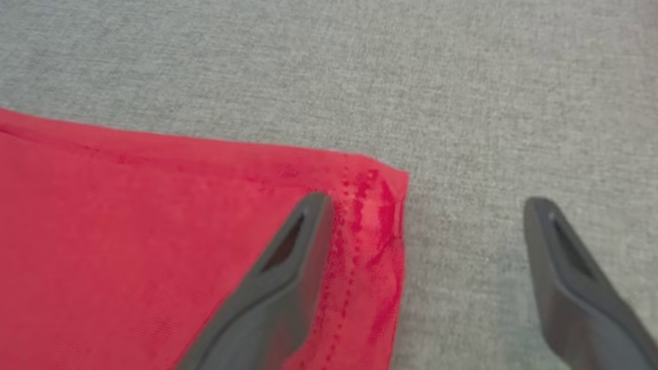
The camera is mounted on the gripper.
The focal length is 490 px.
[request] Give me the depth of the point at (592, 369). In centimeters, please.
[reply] About 6.6 centimetres
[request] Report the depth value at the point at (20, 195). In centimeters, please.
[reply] About 14.6 centimetres
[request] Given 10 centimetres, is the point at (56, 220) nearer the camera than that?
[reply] No
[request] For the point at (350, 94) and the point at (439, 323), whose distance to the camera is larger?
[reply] The point at (350, 94)
